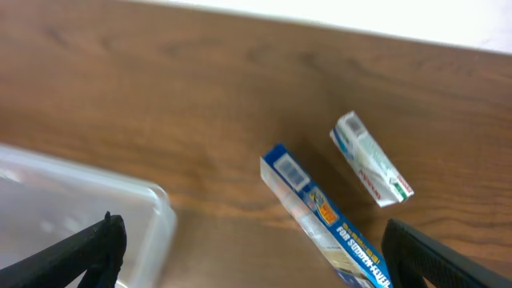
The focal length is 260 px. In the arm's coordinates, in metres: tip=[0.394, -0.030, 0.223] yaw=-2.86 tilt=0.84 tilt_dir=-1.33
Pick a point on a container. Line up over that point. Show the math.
Container: pixel (59, 194)
Going straight down, the gripper lands at: (244, 249)
Error right in the picture ≈ -0.237 m
Error up in the picture ≈ 0.062 m
Picture right, in the arm's axes = (cos(yaw), sin(yaw)) = (cos(-2.86), sin(-2.86)) = (-0.961, -0.278)
Picture up, in the arm's axes = (-sin(yaw), cos(yaw)) = (0.278, -0.961)
Move = error right * picture right + error up * picture up = -0.237 * (-0.961, -0.278) + 0.062 * (0.278, -0.961) = (0.245, 0.006) m
Target = tip + move = (0.394, -0.030) + (0.245, 0.006) = (0.639, -0.024) m
Length of the move = sqrt(0.245^2 + 0.006^2) = 0.245 m
Already lined up (within 0.02 m)? 0.245 >= 0.02, so no
